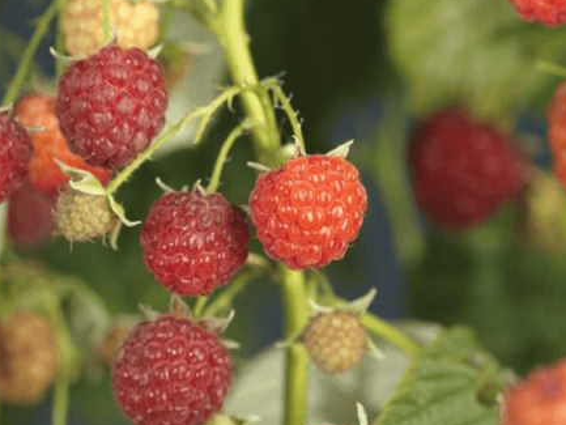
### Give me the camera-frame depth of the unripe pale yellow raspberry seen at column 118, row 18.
approximately 37.4 cm

